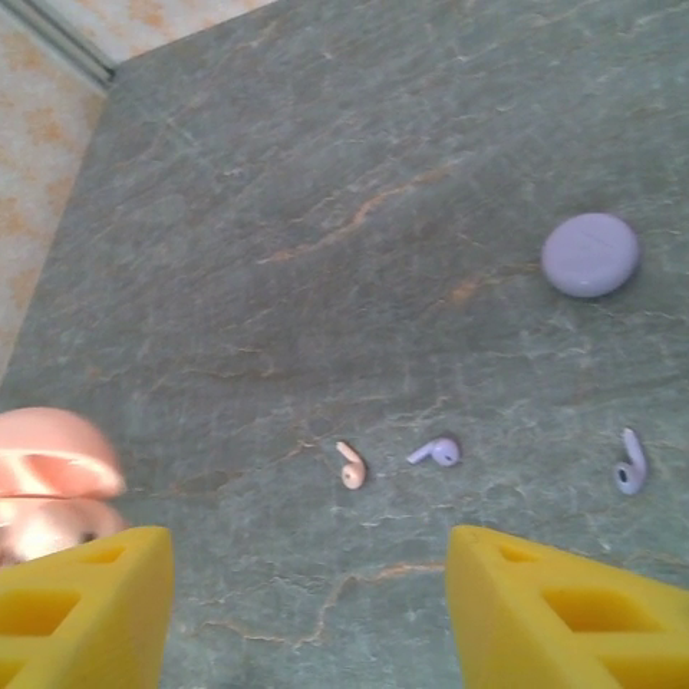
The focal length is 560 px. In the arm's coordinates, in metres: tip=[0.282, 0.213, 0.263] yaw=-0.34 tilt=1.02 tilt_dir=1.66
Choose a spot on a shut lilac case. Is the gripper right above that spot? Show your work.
Shut lilac case: at (590, 256)
Going straight down, the gripper lands at: (584, 581)
Gap right in the image ≈ 0.039 m
Gap up in the image ≈ 0.165 m
Image right, in the arm's axes = (cos(yaw), sin(yaw)) = (cos(-0.34), sin(-0.34)) = (0.943, -0.333)
Image up, in the arm's axes = (-sin(yaw), cos(yaw)) = (0.333, 0.943)
Move = gap right × image right + gap up × image up = 0.039 × (0.943, -0.333) + 0.165 × (0.333, 0.943) = (0.092, 0.143) m
Goal = tip + move = (0.282, 0.213) + (0.092, 0.143) = (0.374, 0.356) m
Distance to move = √(0.092² + 0.143²) = 0.170 m
Lined up (within 0.02 m)? 0.170 ≥ 0.02, so no
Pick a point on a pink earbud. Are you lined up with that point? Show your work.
Pink earbud: at (350, 465)
Going straight down, the gripper lands at: (584, 581)
Gap right in the image ≈ -0.124 m
Gap up in the image ≈ 0.071 m
Image right, in the arm's axes = (cos(yaw), sin(yaw)) = (cos(-0.34), sin(-0.34)) = (0.943, -0.333)
Image up, in the arm's axes = (-sin(yaw), cos(yaw)) = (0.333, 0.943)
Move = gap right × image right + gap up × image up = -0.124 × (0.943, -0.333) + 0.071 × (0.333, 0.943) = (-0.093, 0.108) m
Goal = tip + move = (0.282, 0.213) + (-0.093, 0.108) = (0.189, 0.321) m
Distance to move = √((-0.093)² + 0.108²) = 0.143 m
Lined up (within 0.02 m)? 0.143 ≥ 0.02, so no
